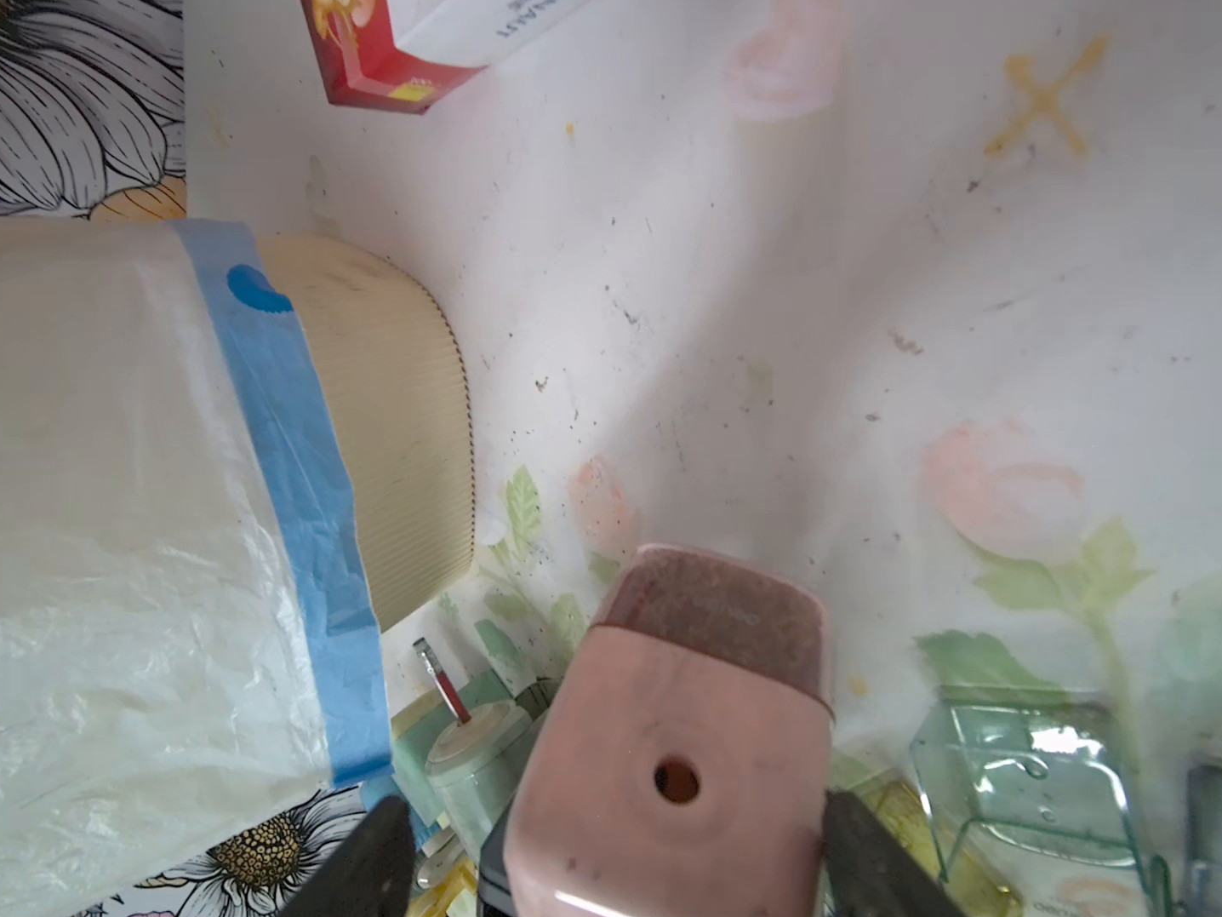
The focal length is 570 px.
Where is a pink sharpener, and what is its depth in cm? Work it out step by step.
Pixel: (665, 814)
Endpoints: (531, 757), (827, 777)
Apparent size = √((827 - 531)² + (777 - 757)²) = 297 px
True size ≈ 4.9 cm
Depth = focal length · true size / apparent size = 570 · 4.9 / 297 = 9.4 cm
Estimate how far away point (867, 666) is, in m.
0.213
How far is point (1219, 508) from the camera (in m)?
0.136
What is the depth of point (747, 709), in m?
0.097
